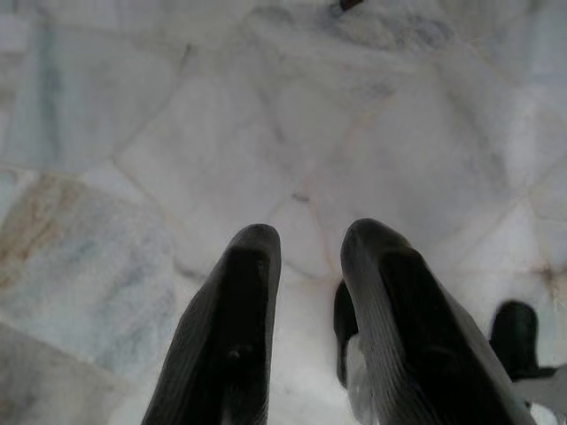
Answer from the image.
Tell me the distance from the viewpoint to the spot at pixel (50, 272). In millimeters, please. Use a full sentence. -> In camera coordinates, the spot at pixel (50, 272) has a depth of 669 mm.
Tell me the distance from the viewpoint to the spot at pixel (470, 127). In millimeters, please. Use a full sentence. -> In camera coordinates, the spot at pixel (470, 127) has a depth of 642 mm.
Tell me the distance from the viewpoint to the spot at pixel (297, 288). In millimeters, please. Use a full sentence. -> In camera coordinates, the spot at pixel (297, 288) has a depth of 634 mm.
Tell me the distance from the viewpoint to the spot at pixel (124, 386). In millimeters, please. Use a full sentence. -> In camera coordinates, the spot at pixel (124, 386) has a depth of 642 mm.
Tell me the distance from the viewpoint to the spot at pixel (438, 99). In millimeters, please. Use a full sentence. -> In camera coordinates, the spot at pixel (438, 99) has a depth of 647 mm.
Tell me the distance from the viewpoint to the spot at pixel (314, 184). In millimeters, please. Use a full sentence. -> In camera coordinates, the spot at pixel (314, 184) has a depth of 648 mm.
